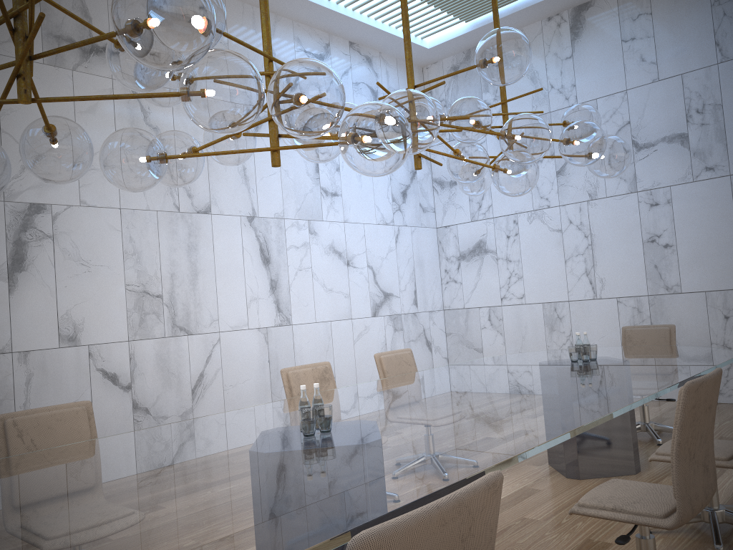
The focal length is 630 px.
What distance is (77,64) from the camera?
5.82 m

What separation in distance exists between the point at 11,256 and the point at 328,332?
12.0ft

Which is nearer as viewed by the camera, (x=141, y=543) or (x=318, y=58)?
(x=141, y=543)

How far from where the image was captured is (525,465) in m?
5.14

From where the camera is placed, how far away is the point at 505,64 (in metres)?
3.09

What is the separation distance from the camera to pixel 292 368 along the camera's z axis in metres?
4.61

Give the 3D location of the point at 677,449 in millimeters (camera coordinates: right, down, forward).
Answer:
(1205, 675, 2459)

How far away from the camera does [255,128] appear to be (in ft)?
23.9

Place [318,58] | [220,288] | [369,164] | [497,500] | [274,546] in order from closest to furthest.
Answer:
[497,500] < [274,546] < [369,164] < [220,288] < [318,58]

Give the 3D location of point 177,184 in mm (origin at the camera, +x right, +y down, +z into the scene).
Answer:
(-933, -448, 3139)

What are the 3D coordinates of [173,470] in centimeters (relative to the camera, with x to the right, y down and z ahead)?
(-72, 73, 237)

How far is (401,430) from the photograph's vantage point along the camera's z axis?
276cm

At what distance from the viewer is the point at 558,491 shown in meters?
4.41

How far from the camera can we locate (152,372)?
19.9ft

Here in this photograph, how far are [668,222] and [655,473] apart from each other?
3.71m

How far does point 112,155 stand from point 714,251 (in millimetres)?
6630

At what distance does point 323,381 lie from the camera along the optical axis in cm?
475

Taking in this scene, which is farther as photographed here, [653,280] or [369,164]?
[653,280]

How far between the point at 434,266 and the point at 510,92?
8.83ft

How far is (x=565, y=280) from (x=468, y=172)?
15.5 feet

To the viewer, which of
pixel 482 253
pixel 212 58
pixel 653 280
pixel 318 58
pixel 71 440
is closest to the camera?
pixel 212 58

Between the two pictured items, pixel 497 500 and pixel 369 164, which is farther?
pixel 369 164

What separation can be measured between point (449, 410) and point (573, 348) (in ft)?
6.79
